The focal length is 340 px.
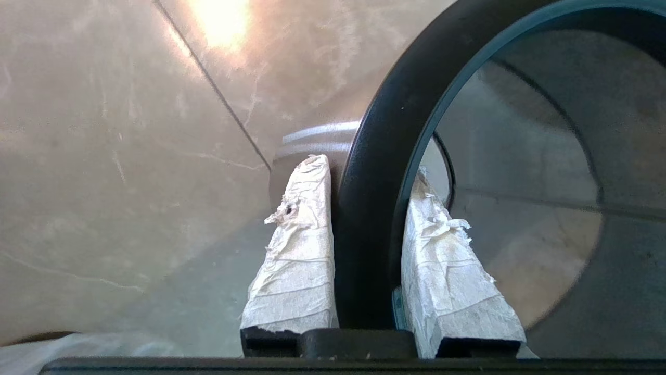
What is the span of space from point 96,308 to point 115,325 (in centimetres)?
3.1

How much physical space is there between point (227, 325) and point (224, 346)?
0.027m

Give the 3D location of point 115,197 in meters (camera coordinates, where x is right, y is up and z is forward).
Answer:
(-0.281, -0.009, 0.431)

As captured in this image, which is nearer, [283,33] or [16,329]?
[16,329]

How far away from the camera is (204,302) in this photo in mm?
448

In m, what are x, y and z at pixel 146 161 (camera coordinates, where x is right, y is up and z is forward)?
(-0.249, 0.038, 0.444)

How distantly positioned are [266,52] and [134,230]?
1.021 feet

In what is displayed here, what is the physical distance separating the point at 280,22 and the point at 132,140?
0.909 ft

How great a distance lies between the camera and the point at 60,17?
0.433m

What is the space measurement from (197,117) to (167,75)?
7.0 centimetres

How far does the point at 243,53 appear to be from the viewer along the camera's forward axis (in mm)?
495

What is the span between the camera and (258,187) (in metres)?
0.482

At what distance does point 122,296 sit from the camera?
16.65 inches

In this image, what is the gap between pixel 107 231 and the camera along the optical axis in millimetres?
425

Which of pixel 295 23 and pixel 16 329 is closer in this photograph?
pixel 16 329

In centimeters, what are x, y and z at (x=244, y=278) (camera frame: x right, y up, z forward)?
(-12.3, -12.2, 46.5)

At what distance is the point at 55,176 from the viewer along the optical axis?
415 millimetres

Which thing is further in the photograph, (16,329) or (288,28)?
(288,28)

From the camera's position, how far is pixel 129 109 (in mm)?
445

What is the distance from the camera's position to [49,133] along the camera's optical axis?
16.44 inches

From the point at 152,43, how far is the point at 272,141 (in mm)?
210
